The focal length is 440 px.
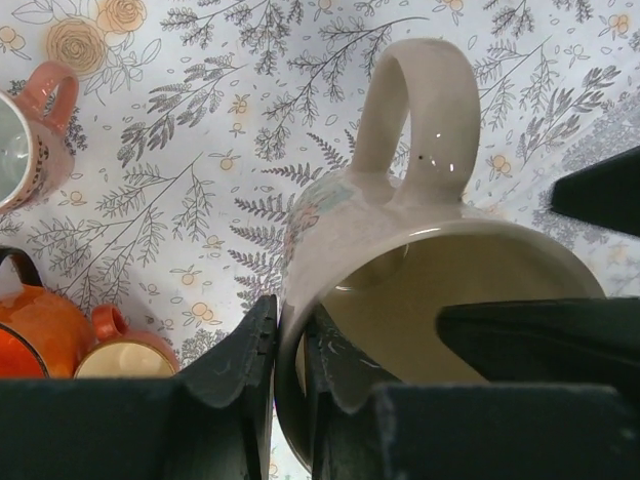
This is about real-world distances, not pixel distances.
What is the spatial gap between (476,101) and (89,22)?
0.29 m

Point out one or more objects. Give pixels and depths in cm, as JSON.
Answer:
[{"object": "mug", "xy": [393, 229], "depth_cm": 11.0}]

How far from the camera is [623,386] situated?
0.08m

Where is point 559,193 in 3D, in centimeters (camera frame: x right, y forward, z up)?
(8.5, 16.2, 1.7)

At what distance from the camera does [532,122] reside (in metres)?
0.35

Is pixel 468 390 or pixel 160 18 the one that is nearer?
pixel 468 390

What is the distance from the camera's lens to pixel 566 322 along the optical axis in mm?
92

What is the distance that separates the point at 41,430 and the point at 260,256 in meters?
0.30

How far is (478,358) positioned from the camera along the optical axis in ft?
0.40

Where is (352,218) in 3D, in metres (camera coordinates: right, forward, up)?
(0.009, 0.133, 0.006)

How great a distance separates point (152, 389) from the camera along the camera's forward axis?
33mm

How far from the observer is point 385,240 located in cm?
10.6

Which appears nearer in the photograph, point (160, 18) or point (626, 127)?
point (160, 18)

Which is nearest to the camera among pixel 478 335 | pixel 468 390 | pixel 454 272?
pixel 468 390

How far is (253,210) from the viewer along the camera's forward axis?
1.058ft

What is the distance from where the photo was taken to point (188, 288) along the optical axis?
0.32m

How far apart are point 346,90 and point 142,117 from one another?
0.15 m
